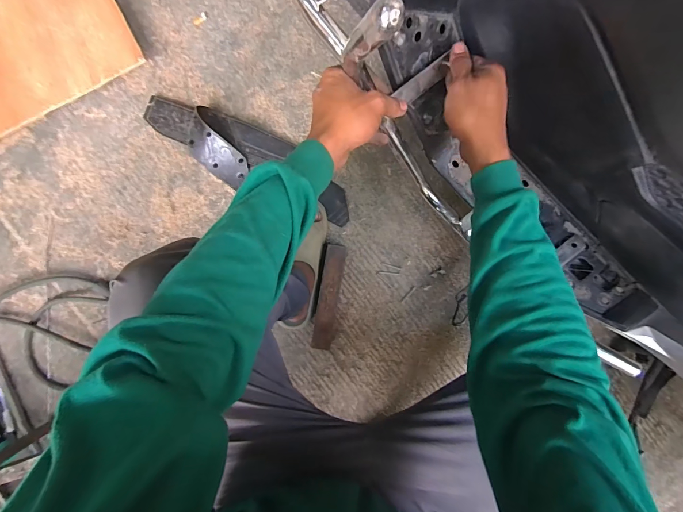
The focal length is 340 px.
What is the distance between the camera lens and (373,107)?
0.343 meters

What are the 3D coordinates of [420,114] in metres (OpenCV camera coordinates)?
(0.106, -0.190, 0.460)

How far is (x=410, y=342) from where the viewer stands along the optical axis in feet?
2.705

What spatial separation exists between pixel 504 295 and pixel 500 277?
0.75 inches

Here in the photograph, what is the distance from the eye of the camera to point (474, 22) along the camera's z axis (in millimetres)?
397

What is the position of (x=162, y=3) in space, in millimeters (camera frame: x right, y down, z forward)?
(-442, -624, 867)

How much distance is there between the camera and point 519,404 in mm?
313

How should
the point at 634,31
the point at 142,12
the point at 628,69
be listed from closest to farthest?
the point at 634,31
the point at 628,69
the point at 142,12

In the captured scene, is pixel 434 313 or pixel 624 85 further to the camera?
pixel 434 313

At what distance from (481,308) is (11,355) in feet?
3.703

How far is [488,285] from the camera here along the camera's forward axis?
0.363 metres

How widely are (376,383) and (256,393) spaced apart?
0.511 m

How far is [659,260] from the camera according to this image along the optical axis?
0.433 meters

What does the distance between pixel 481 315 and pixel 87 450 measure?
0.345 metres

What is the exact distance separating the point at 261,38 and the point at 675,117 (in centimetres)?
83.8

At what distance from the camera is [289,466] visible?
1.284 feet

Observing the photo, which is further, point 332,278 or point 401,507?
point 332,278

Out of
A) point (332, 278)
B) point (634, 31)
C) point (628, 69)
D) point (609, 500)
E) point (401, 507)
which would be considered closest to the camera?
point (609, 500)

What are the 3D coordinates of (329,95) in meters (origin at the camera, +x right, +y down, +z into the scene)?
(-0.011, -0.160, 0.344)

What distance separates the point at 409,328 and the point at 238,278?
2.083 ft

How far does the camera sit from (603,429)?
0.897 ft

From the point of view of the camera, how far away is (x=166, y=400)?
20.7 centimetres
